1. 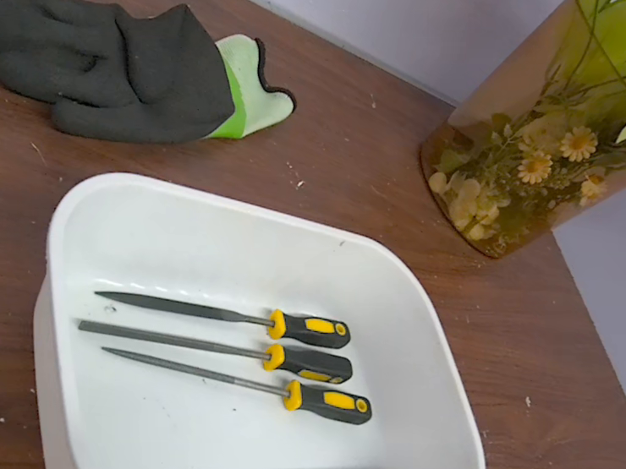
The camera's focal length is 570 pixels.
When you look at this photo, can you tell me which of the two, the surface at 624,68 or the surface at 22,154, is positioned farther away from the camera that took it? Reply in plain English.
I think the surface at 624,68.
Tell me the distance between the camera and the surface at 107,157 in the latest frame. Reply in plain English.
Around 348mm.
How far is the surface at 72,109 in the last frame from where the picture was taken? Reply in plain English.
325mm or so.
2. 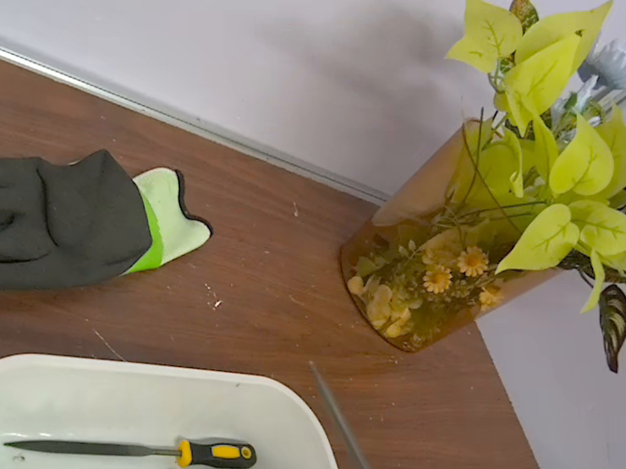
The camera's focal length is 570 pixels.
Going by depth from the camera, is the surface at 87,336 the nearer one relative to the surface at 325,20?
yep
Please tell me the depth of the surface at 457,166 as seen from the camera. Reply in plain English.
Roughly 573mm.
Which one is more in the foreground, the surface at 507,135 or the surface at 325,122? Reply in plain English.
The surface at 507,135 is closer to the camera.
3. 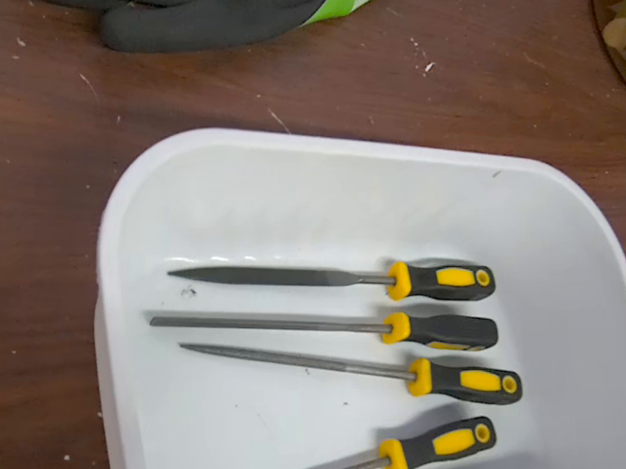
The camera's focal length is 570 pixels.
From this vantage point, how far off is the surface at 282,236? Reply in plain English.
260mm.
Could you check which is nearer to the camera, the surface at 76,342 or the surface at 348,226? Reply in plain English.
The surface at 76,342 is the nearer one.
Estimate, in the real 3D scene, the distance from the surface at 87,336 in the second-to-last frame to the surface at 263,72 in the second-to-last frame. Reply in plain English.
approx 345mm
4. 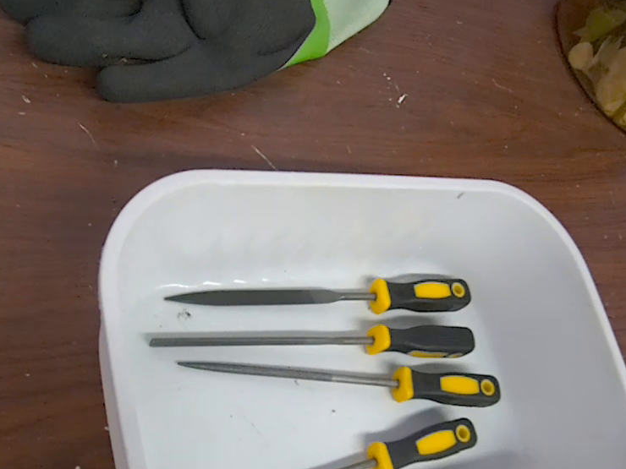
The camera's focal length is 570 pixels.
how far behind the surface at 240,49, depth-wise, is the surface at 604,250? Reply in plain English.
Approximately 129mm.
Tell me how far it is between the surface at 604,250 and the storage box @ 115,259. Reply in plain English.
Roughly 387mm.
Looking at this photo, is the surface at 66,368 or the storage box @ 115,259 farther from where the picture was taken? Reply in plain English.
The surface at 66,368 is more distant.
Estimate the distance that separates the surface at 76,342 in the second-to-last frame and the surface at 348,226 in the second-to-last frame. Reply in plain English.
129mm or so.
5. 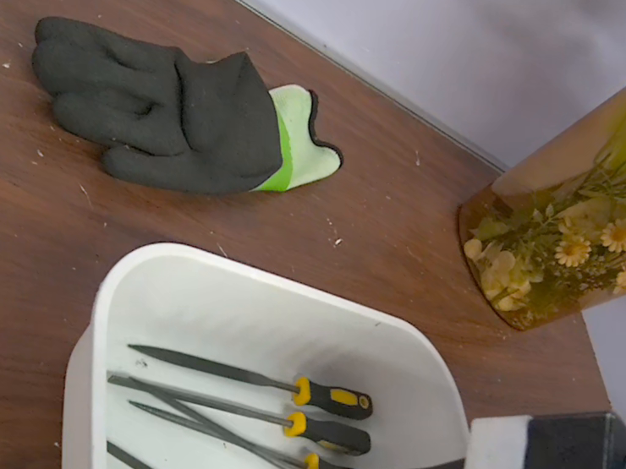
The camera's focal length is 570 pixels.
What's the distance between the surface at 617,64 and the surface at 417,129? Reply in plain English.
Straight line: 218mm.
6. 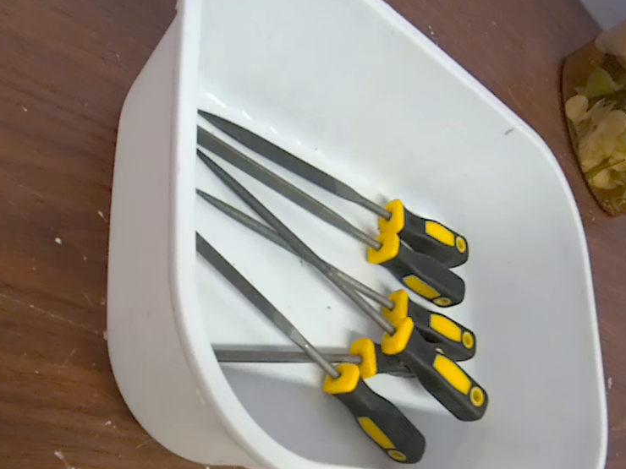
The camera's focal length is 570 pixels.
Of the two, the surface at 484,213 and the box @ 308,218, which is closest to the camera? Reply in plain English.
Looks like the box @ 308,218.
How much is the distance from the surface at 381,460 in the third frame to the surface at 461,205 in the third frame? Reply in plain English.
Around 115mm.
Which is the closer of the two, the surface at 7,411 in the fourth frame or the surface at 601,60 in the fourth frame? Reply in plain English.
The surface at 7,411 in the fourth frame, I think.
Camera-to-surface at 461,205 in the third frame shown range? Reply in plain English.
That's 288mm.
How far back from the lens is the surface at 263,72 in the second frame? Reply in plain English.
Depth: 620mm.
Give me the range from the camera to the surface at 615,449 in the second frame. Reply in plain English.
The depth is 696mm.
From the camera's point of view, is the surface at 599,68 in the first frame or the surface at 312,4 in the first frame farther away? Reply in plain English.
The surface at 312,4 in the first frame is deeper.
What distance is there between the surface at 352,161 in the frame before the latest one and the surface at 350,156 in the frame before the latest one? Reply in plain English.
~5mm
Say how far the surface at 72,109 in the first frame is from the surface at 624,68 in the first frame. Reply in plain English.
Somewhere around 410mm.
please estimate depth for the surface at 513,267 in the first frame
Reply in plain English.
667mm from the camera.
